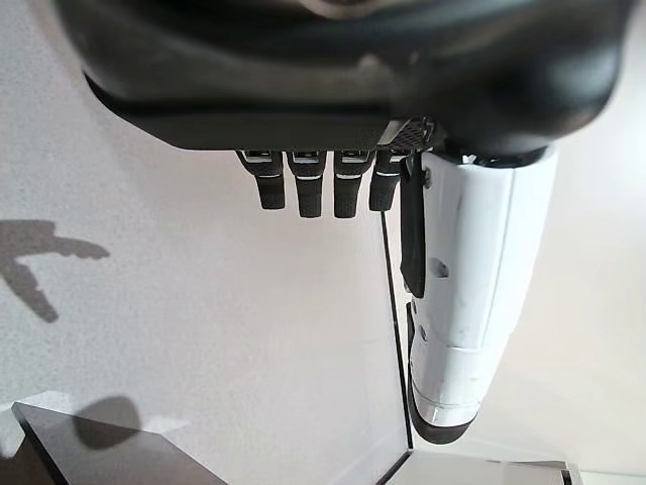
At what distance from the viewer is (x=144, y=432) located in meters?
0.640

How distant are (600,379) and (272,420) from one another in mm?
1105

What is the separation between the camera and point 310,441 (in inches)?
40.97

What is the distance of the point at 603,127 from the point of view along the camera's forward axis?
101.1 centimetres

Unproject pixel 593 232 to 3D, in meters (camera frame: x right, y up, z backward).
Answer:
(0.866, 0.015, -1.063)

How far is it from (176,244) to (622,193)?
132.5 centimetres

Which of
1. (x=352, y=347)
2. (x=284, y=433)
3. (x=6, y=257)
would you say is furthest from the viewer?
(x=352, y=347)

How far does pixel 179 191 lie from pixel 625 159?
1.322 m

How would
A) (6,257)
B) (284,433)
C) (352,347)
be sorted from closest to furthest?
(6,257)
(284,433)
(352,347)

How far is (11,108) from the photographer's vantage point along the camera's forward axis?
0.572m

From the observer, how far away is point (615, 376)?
1.070 metres

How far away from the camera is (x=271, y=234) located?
3.599ft

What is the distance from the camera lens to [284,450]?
93.6 cm

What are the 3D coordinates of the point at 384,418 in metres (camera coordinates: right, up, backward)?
(0.248, -0.858, -1.526)

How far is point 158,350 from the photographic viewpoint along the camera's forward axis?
2.299ft

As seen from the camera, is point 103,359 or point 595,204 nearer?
point 103,359

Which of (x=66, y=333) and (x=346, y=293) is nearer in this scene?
(x=66, y=333)

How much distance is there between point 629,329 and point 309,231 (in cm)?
114.0

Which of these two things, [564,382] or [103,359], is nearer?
[103,359]

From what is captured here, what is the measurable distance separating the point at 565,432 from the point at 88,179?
1.665 m

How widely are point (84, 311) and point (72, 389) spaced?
13.4cm

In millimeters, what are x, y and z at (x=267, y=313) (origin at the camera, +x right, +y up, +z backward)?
(-197, -237, -1001)

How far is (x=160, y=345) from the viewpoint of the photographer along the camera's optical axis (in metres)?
0.705
